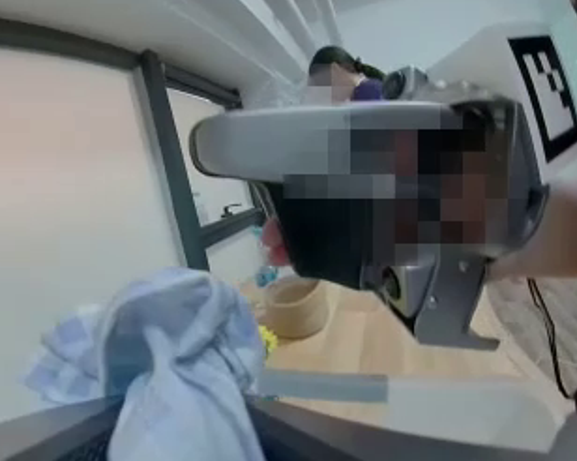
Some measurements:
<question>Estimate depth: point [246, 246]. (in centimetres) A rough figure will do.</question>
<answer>Roughly 179 centimetres from the viewpoint.</answer>
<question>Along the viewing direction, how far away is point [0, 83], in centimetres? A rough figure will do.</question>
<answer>That's 48 centimetres.</answer>
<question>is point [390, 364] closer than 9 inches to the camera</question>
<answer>Nope.</answer>
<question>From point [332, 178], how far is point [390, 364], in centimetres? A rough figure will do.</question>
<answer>~53 centimetres</answer>
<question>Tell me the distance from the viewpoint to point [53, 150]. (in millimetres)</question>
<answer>I'd say 649 millimetres.</answer>
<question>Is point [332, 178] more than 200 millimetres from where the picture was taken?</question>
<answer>Nope.</answer>
